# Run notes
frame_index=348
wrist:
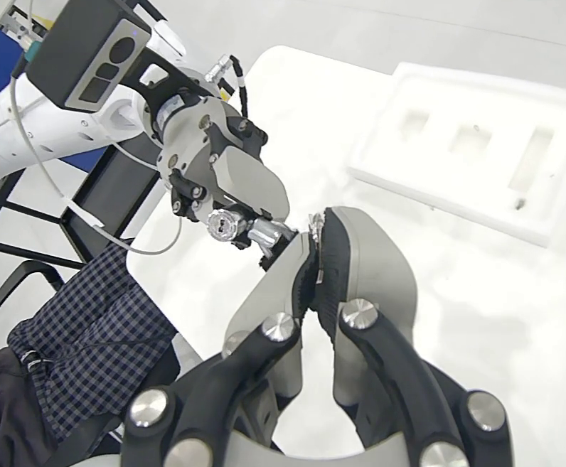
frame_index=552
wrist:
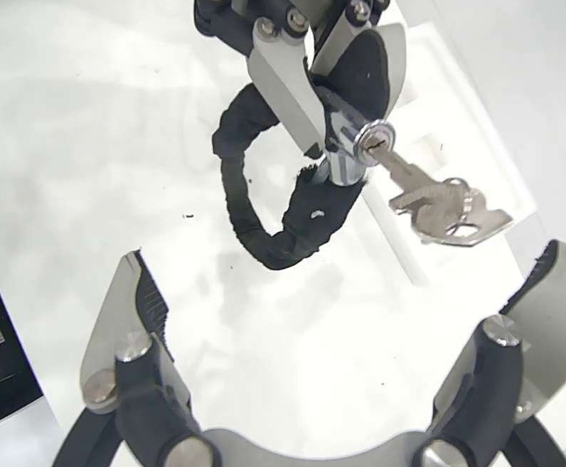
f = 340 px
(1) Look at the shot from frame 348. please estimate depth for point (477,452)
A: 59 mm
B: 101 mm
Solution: A
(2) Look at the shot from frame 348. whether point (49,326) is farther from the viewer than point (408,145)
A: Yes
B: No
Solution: A
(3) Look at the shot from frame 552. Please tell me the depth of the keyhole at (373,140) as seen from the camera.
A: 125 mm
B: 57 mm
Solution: A
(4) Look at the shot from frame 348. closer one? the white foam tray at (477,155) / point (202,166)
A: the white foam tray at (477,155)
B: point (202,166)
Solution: B
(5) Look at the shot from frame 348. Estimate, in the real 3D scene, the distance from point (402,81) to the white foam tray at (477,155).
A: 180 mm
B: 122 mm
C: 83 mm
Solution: A
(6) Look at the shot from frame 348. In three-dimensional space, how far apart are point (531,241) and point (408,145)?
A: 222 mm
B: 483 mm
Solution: A
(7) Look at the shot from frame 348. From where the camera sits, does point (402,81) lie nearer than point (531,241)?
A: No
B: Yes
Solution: A
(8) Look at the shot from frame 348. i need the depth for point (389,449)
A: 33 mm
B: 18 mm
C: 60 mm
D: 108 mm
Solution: C
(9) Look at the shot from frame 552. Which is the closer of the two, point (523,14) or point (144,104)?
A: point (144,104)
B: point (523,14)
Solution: A
